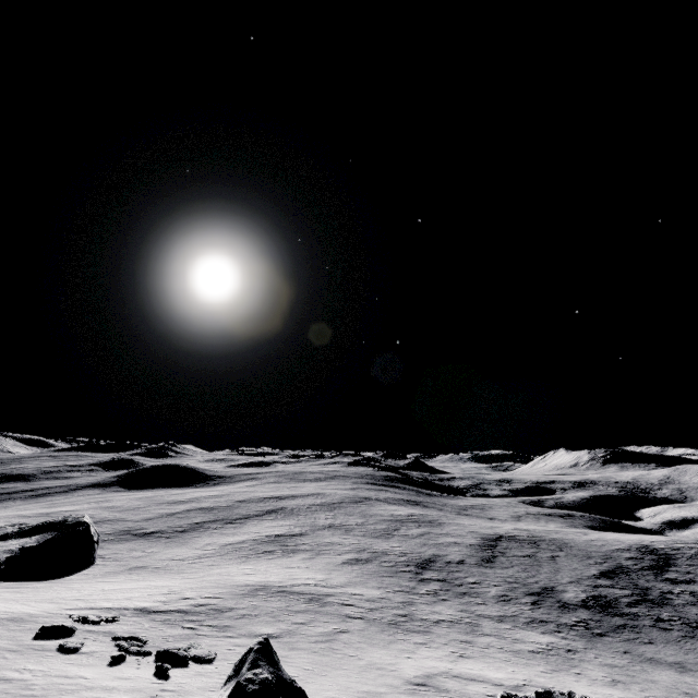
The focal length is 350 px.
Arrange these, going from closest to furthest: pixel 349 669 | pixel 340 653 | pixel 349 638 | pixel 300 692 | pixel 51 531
pixel 300 692 → pixel 349 669 → pixel 340 653 → pixel 349 638 → pixel 51 531

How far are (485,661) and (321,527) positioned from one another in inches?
1666

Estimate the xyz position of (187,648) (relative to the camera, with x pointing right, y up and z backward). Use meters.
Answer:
(-6.84, -12.65, -14.75)

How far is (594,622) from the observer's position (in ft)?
89.7

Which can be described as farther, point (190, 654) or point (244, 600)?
point (244, 600)

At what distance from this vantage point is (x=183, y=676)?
39.9 feet

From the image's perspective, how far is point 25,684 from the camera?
10.0m

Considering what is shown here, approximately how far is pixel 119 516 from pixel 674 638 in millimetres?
84603

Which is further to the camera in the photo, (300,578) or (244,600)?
(300,578)

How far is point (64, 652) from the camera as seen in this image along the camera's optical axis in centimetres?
1293

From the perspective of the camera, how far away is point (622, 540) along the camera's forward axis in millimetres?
51000

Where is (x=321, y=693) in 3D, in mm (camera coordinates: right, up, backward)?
(-988, -12224, -12398)

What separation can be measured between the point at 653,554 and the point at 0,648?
61.9 m

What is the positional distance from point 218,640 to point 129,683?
22.4 ft

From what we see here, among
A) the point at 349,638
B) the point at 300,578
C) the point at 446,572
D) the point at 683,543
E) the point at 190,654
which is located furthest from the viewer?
the point at 683,543

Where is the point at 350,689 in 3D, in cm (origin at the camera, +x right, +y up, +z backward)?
(6, -1274, -1305)

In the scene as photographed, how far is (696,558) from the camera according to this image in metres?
42.5

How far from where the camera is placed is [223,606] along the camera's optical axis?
21969 millimetres

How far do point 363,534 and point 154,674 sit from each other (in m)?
43.7

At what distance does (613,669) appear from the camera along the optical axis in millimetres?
20672

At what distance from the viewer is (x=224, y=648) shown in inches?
627

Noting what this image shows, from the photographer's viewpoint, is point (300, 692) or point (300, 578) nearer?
point (300, 692)

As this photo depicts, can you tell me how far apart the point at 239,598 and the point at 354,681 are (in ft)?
42.8
